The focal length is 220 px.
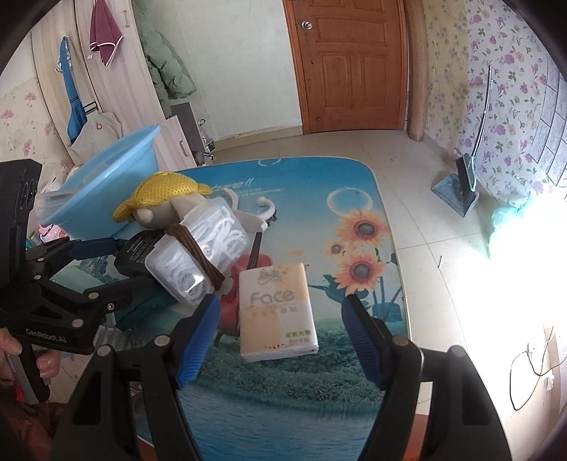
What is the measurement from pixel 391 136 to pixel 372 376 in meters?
1.76

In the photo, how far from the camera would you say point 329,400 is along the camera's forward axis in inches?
3.99

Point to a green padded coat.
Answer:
(166, 67)

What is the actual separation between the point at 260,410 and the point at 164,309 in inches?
4.37

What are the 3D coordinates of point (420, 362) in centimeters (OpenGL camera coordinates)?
(4.9, -4.3, -5.5)

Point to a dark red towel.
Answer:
[104,30]

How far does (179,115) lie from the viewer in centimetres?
108.5

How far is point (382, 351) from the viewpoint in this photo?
6.5cm

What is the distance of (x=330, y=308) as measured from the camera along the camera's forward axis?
144 mm

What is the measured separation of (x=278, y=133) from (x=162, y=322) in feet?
5.27

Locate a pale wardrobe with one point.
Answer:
(117, 82)

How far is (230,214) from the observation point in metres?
0.17

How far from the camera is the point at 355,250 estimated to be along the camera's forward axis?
17.3 centimetres

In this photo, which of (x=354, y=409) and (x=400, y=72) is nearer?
(x=354, y=409)

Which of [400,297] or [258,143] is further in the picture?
[258,143]

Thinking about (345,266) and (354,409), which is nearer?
(354,409)

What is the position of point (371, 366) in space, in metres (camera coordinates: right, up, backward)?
(0.034, -0.048, -0.067)

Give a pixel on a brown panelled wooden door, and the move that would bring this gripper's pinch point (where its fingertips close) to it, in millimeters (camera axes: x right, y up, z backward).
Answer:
[349, 67], offset (474, 1224, -972)

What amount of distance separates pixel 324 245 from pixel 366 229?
0.04m

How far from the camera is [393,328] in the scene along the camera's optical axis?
124 millimetres

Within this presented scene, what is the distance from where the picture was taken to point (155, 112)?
68.6cm
